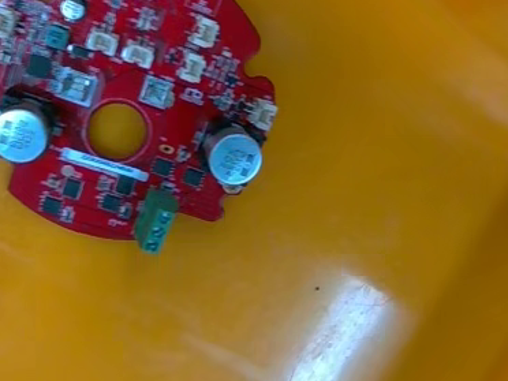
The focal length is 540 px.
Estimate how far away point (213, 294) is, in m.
0.19
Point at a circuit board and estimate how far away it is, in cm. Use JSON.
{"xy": [37, 86], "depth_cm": 16.2}
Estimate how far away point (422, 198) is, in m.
0.20
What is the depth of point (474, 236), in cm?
20.4
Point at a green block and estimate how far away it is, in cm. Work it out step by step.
Location: (157, 213)
Edges: (142, 248), (166, 192)
Size in the image = √((166 − 142)² + (248 − 192)²) = 61 px
True size ≈ 2.0 cm
Distance from the camera = focal length × true size / size in the image = 540 × 2.0 / 61 = 17.7 cm
